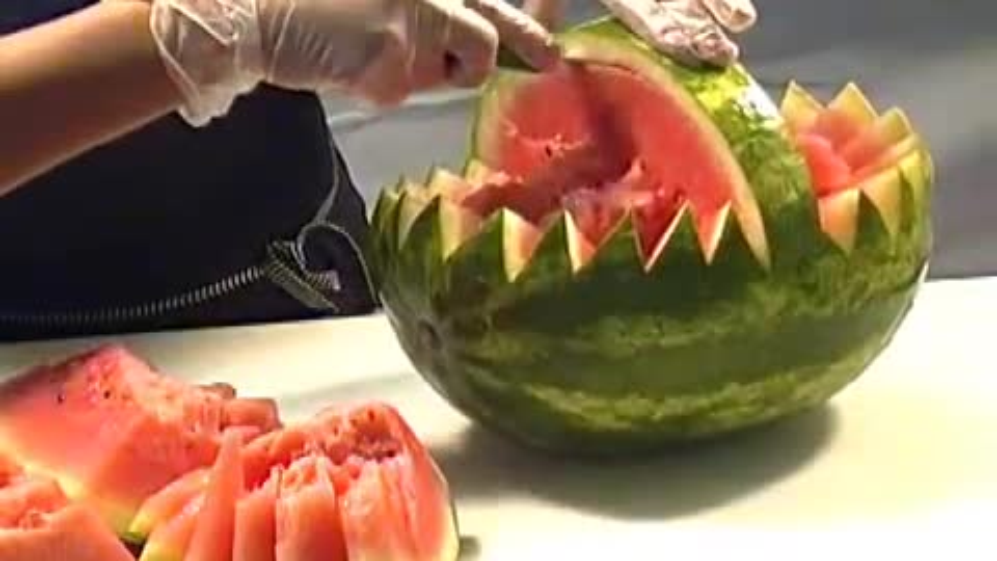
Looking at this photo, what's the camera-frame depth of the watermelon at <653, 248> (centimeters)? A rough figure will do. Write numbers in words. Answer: Two hundred ten centimetres
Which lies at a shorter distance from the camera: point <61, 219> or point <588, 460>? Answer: Point <588, 460>
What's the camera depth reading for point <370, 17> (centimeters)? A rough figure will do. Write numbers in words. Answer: Two hundred nineteen centimetres
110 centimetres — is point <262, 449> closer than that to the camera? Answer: No
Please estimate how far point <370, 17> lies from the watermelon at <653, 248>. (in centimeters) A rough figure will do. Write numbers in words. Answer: Twenty-four centimetres
